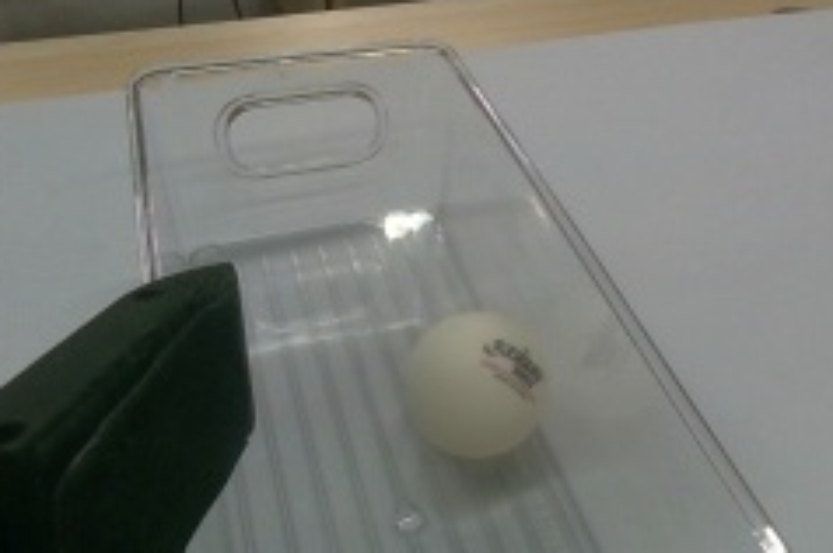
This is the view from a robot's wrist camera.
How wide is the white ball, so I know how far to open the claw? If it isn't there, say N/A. around 3.5 centimeters
